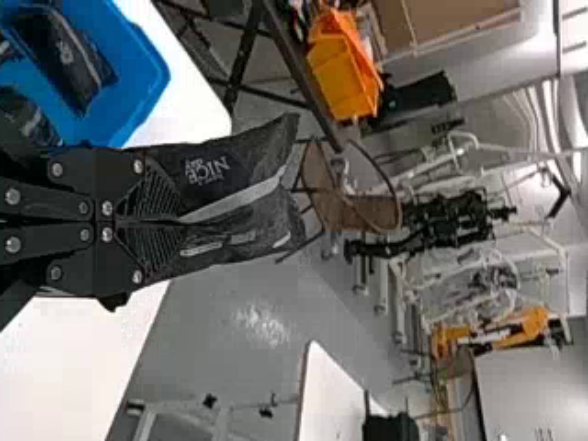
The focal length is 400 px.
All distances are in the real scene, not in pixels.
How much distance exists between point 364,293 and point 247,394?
5.811 feet

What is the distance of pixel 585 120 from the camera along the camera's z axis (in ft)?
14.311

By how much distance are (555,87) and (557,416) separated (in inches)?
286.89

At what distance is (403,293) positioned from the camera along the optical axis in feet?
15.043

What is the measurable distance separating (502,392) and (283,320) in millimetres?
8623

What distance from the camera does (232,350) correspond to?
1903 mm

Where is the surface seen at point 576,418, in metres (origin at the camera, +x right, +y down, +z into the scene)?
(5.813, 4.077, 7.921)

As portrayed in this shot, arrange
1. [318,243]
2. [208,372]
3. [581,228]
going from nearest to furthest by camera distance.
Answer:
1. [208,372]
2. [318,243]
3. [581,228]

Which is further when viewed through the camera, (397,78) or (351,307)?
(397,78)

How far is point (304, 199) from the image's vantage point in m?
2.910

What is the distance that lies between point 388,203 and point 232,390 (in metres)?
1.236

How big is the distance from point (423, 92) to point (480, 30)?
4.968 feet

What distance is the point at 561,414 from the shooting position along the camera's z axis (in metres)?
8.061

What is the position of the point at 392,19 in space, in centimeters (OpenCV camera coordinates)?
(81.6, -167.0, 324.9)

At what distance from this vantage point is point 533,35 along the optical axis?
13.436ft

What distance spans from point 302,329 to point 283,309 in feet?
0.801

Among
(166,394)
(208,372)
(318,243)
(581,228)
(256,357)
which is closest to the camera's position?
(166,394)

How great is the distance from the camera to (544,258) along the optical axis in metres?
5.702

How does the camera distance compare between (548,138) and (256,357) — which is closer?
(256,357)

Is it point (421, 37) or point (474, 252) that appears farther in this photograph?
point (474, 252)

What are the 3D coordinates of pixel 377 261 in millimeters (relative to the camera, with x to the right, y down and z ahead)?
(888, 437, 4200)

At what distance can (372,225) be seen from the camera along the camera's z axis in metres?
1.946

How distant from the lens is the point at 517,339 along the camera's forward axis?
17.925 feet
